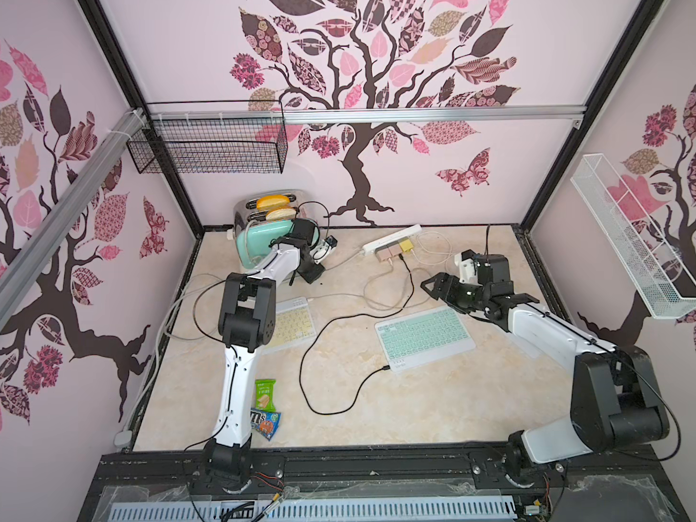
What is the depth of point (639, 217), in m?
0.797
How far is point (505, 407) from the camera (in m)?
0.848
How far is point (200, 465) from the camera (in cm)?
76.0
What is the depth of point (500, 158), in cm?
107.8
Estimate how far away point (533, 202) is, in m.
1.188
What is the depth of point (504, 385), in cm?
87.9
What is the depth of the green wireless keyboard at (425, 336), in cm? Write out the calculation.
Endpoints: (418, 312), (432, 361)
Physical span ≈ 14.5 cm
Apparent span = √((432 - 418)² + (361 - 312)²) = 51 px
Focal length ≈ 350 px
Depth = focal length × physical span / apparent span = 350 × 14.5 / 51 = 99.5 cm
